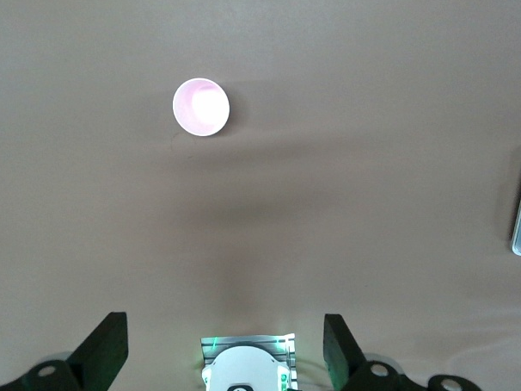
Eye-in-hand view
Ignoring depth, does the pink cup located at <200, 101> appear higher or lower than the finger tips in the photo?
Higher
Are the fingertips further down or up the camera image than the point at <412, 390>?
Up
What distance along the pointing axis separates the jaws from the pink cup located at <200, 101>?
Approx. 0.359 metres
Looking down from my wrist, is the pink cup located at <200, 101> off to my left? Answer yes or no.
Yes
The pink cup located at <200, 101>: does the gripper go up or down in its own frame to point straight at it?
Up
